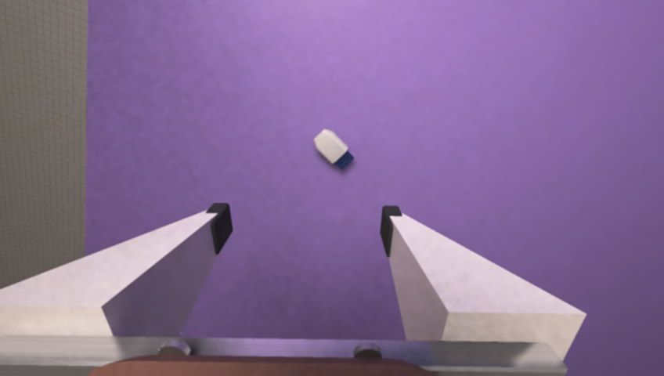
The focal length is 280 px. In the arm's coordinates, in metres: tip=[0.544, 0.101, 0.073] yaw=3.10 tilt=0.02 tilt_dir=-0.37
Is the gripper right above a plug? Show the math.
Plug: pixel (333, 148)
Spot straight below the gripper: (321, 150)
Offset right in the picture ≈ 0.009 m
Offset up in the picture ≈ 0.002 m
Picture right, in the arm's axes = (cos(yaw), sin(yaw)) = (cos(3.10), sin(3.10)) = (-0.999, 0.042)
Picture up, in the arm's axes = (-sin(yaw), cos(yaw)) = (-0.042, -0.999)
Move = offset right * picture right + offset up * picture up = 0.009 * (-0.999, 0.042) + 0.002 * (-0.042, -0.999) = (-0.009, -0.002) m
Target = tip + move = (0.544, 0.101) + (-0.009, -0.002) = (0.535, 0.099) m
Length of the move = sqrt((-0.009)^2 + (-0.002)^2) = 0.009 m
Lined up (within 0.02 m)? 0.009 < 0.02, so yes
